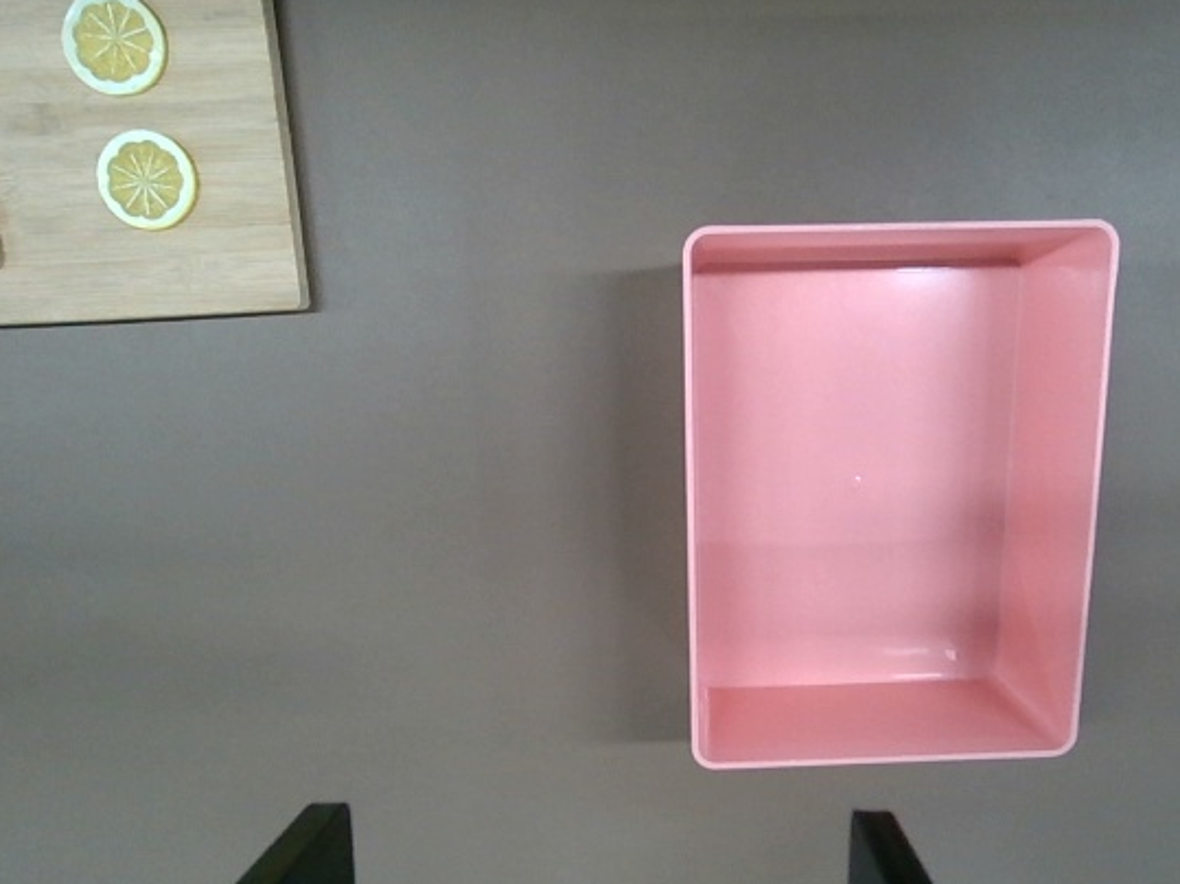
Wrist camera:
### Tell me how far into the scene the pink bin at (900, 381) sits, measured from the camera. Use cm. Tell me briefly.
The range from the camera to the pink bin at (900, 381) is 57.6 cm.

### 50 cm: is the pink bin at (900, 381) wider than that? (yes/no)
No

